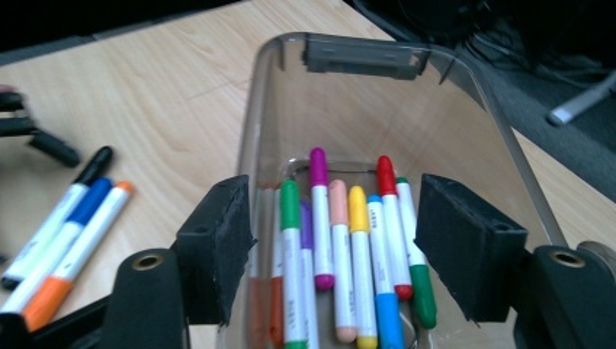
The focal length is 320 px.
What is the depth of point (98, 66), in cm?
37.4
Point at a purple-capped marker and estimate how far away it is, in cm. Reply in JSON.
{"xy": [324, 263], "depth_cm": 24.9}
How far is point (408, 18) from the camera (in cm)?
148.1
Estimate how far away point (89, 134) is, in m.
0.32
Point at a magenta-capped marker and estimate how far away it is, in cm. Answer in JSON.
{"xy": [317, 153], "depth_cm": 30.9}
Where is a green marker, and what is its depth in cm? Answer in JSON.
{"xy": [424, 304], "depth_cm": 24.0}
